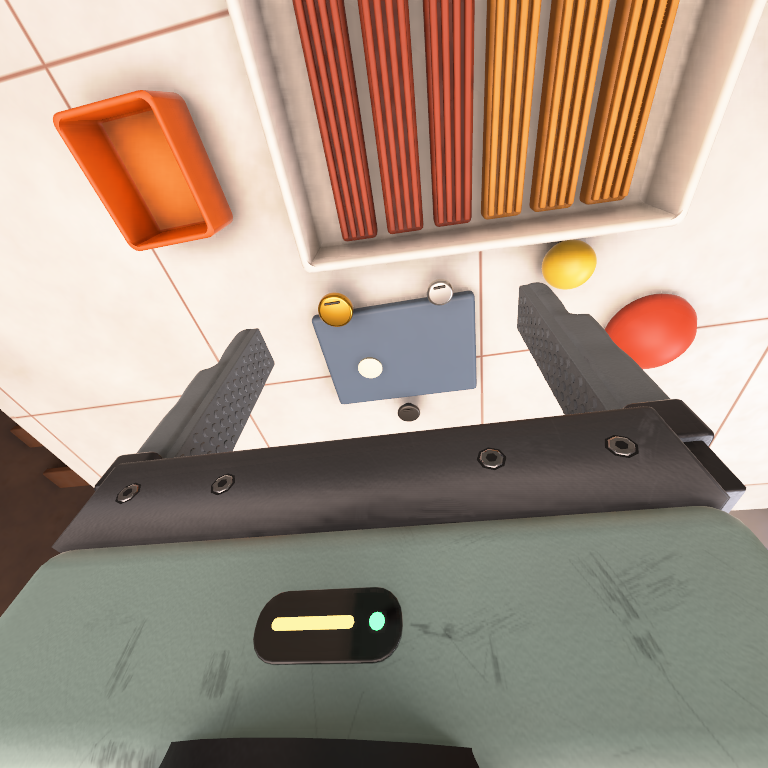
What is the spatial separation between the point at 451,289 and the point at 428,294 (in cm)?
2.7

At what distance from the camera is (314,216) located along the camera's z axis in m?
0.39

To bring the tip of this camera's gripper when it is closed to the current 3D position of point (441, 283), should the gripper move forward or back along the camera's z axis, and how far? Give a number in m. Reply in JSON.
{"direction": "forward", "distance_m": 0.252}

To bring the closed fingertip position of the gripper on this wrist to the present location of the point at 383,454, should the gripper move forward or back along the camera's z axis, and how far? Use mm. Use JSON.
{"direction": "back", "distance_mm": 86}

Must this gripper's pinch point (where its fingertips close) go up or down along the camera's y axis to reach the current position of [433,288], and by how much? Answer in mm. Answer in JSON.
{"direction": "up", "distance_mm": 87}

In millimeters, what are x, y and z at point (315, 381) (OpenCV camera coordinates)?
(-110, -4, 554)

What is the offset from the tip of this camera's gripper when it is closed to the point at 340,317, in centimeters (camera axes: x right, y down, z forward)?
(-5.5, -5.8, 27.9)

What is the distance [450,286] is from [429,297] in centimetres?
2.7

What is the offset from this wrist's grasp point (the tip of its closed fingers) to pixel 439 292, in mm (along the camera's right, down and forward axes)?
(65, -84, 258)

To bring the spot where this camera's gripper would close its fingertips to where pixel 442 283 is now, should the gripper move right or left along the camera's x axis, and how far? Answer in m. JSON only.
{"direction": "right", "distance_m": 0.068}

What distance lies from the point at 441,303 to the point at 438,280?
0.03m

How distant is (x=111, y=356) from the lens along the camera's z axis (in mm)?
535

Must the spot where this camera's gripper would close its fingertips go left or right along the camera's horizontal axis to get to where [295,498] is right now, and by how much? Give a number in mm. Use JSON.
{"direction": "left", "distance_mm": 16}

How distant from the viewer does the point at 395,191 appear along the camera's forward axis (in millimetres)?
347

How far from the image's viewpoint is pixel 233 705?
0.127ft

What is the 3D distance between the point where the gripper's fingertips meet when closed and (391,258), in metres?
0.23

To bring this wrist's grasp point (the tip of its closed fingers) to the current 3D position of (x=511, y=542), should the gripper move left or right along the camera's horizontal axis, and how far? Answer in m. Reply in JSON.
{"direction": "right", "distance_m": 0.016}

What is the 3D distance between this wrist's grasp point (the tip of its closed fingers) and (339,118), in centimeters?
27.3

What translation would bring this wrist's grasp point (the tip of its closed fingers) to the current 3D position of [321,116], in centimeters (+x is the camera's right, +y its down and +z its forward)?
(-5.8, -21.7, 16.0)

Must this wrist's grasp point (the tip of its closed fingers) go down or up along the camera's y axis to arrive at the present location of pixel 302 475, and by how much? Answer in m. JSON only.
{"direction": "down", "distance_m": 0.042}
